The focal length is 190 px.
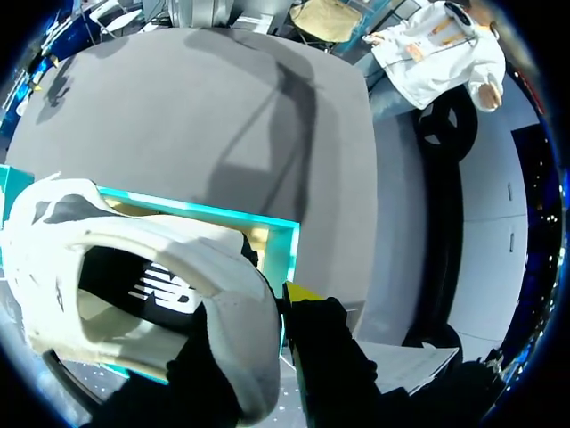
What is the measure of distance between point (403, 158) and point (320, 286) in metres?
1.82

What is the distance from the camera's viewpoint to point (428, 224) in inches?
63.27

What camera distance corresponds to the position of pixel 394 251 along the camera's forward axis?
55.68 inches

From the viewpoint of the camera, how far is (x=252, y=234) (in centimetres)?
34.5

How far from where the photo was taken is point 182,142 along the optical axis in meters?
0.33

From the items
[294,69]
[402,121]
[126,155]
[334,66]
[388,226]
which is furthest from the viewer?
[402,121]

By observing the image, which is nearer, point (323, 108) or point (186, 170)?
point (186, 170)

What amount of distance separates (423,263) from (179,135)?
88.68 inches

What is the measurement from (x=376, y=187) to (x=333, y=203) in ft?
0.51

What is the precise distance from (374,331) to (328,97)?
1.80 meters

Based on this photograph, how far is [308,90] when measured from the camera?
42.6 cm

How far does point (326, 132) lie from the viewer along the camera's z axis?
0.42 metres

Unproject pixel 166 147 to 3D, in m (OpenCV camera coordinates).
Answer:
(-0.227, -0.134, 0.318)

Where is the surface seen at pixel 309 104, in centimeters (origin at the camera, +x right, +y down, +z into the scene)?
(7.8, -27.7, 42.0)

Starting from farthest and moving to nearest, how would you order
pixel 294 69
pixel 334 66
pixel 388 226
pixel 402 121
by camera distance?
pixel 402 121 > pixel 388 226 > pixel 334 66 > pixel 294 69

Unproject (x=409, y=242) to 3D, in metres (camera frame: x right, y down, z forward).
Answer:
(1.251, 0.282, 1.480)

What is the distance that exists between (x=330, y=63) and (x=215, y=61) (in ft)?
1.23

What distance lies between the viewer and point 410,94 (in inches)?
24.68

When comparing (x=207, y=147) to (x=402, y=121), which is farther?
(x=402, y=121)

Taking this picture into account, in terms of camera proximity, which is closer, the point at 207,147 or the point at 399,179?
the point at 207,147

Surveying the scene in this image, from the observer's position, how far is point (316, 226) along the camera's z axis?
15.39 inches

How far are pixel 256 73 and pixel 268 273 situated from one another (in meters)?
0.47

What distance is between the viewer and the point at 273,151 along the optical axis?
0.38m
